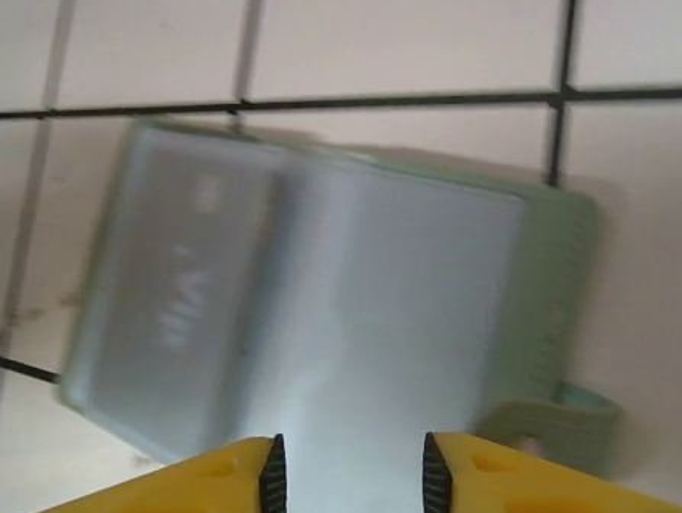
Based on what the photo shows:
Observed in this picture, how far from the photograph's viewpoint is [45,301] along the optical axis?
227mm

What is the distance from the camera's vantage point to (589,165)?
5.45 inches

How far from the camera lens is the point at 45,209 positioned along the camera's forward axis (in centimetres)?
23.4

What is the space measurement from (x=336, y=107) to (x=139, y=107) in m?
0.082

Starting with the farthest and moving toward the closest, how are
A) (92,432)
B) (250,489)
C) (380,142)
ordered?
(92,432)
(380,142)
(250,489)

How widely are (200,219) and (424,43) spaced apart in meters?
0.082

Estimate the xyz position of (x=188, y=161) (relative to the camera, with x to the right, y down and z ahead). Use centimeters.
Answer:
(-4.8, -3.0, 19.1)

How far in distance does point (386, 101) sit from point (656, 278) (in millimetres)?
82

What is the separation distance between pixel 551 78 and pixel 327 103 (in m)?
0.063

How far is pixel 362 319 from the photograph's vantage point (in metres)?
0.153

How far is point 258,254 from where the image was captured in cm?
17.0

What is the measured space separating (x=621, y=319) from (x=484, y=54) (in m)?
0.074

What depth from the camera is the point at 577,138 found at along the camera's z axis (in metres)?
0.141

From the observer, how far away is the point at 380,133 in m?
0.166

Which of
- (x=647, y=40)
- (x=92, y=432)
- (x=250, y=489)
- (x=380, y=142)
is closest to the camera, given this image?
(x=250, y=489)

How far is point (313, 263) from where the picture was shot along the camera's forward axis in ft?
0.529

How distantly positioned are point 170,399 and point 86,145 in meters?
0.107

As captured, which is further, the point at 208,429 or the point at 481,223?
the point at 208,429

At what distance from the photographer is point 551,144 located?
0.143 m

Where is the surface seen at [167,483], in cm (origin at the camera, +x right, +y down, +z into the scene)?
(-2.2, 2.8, 7.5)

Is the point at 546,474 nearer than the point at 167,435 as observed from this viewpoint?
Yes

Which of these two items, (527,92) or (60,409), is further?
(60,409)

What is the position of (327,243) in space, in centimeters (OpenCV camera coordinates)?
(-0.4, -0.4, 16.0)
